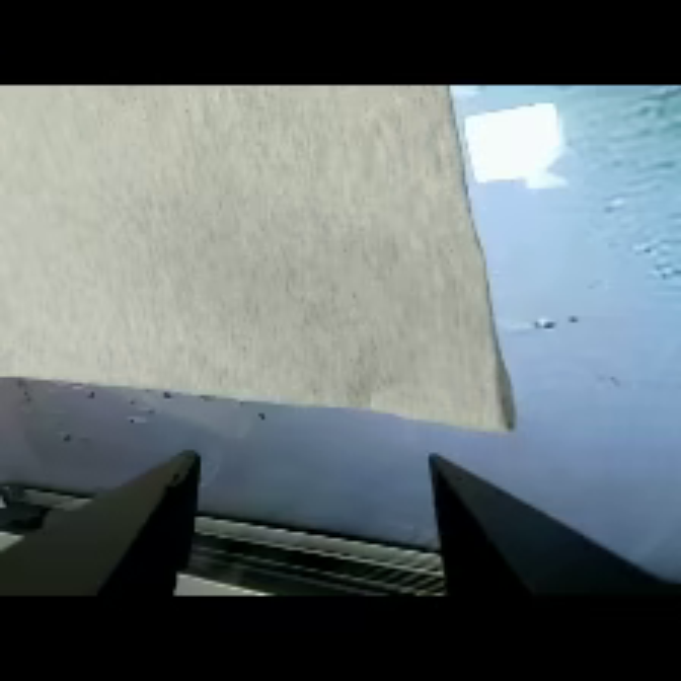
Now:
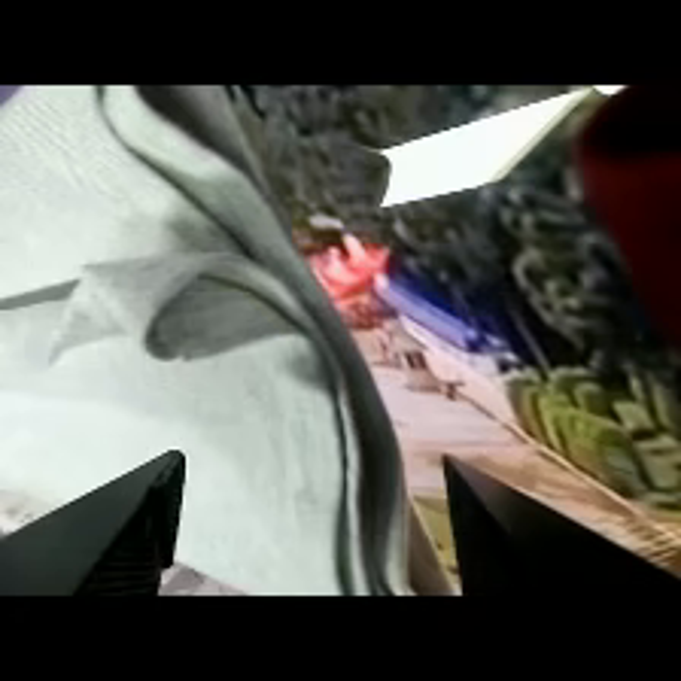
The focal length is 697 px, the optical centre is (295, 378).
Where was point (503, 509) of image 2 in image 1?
on the gripper
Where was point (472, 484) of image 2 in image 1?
on the gripper
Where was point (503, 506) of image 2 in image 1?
on the gripper
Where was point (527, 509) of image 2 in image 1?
on the gripper
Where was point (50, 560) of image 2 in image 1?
on the gripper
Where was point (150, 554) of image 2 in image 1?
on the gripper
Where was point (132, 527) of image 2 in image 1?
on the gripper
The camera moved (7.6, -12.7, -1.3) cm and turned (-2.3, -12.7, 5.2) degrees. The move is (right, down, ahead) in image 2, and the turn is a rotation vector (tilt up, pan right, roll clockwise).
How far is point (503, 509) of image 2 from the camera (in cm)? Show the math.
Match in image 1: it moves with the camera, so can't triangulate
Depth by eye ≈ 13.2 cm
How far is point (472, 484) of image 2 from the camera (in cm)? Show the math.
Match in image 1: it moves with the camera, so can't triangulate
Depth by eye ≈ 14.5 cm
